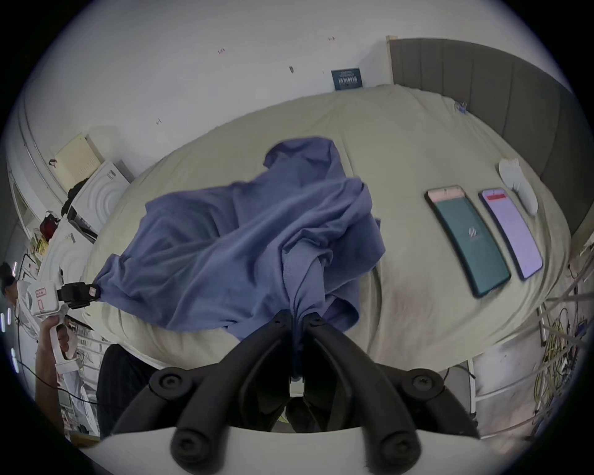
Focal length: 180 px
**is the surface at x=173, y=172 more distant from the lens than the surface at x=212, y=344**
Yes

**is the surface at x=415, y=219 more distant from the lens than the surface at x=274, y=126**
No

**is the surface at x=387, y=165 more distant from the lens than the surface at x=414, y=199**
Yes

**In this picture, how far from the camera is the surface at x=413, y=199? Roughly is fine.**
Roughly 213 mm

